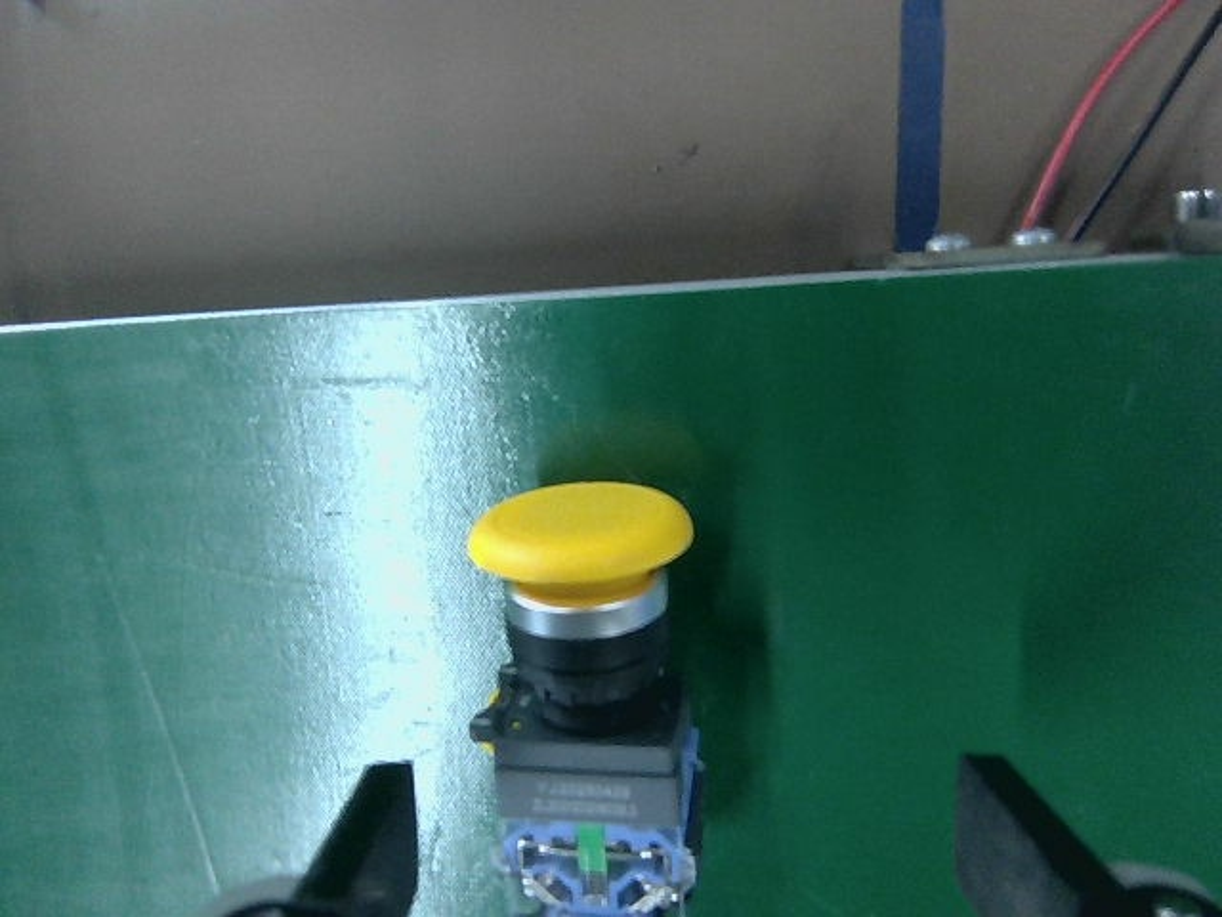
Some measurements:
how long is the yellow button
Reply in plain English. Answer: 0.039 m or so.
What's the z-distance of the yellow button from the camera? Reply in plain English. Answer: Around 0.148 m.
